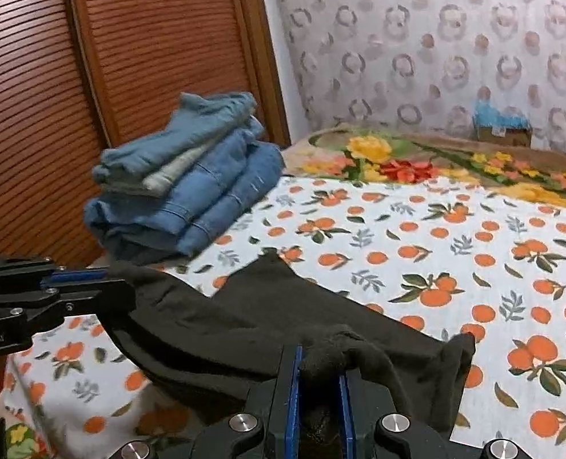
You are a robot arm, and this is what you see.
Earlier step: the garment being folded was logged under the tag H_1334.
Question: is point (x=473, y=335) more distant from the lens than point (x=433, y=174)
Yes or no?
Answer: no

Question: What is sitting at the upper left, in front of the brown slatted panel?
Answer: A stack of folded jeans

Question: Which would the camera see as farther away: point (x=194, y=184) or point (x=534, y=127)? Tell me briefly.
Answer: Point (x=534, y=127) lies farther out.

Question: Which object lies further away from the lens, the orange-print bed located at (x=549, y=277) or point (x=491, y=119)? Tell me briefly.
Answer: I'd go with point (x=491, y=119).

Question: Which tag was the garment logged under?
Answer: H_1334

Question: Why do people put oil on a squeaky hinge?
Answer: Oil reduces the friction between the moving parts, which stops the squeak.

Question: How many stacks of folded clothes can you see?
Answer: There is one stack of folded clothes.

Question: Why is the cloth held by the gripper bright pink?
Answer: It's not pink; it's dark, nearly black.

